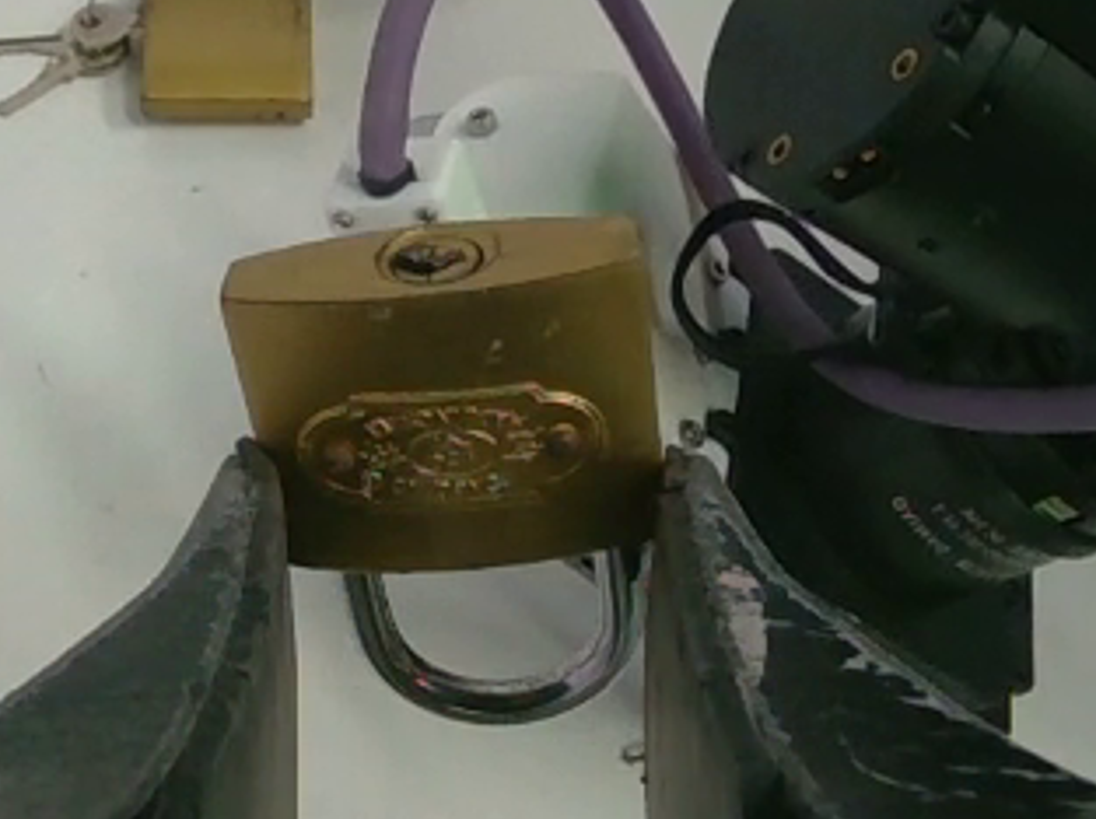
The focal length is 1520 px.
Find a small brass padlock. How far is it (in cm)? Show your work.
Position in the image: (446, 379)
Opposite edges: (250, 415), (654, 378)
Apparent size = √((654 - 250)² + (415 - 378)²) = 406 px
Physical size ≈ 3.6 cm
Depth = focal length · physical size / apparent size = 1520 · 3.6 / 406 = 13.5 cm
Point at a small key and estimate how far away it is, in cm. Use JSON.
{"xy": [85, 47], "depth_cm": 45.5}
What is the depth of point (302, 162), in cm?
45.3
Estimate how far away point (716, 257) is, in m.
0.291
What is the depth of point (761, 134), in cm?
20.6
